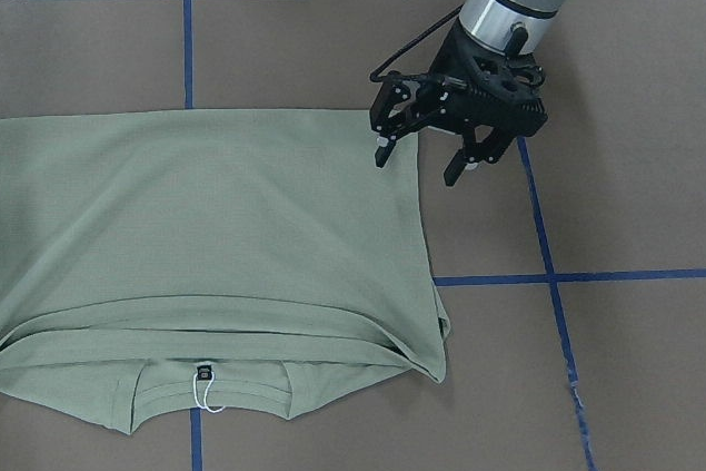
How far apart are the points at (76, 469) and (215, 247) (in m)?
0.264
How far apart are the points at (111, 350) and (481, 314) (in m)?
0.399
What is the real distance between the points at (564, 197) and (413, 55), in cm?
25.2
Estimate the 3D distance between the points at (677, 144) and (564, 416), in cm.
37.9
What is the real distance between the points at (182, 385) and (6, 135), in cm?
34.8
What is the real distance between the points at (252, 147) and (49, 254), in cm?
25.8
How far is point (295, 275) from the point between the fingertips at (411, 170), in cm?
16.9
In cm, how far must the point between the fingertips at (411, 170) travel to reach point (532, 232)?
17.5
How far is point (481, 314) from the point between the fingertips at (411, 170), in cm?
17.5
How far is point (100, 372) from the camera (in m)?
0.791
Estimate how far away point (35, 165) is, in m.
0.862
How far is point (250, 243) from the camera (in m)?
0.844
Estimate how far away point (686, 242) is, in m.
0.885
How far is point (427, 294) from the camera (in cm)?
81.9
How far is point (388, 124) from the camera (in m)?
0.782
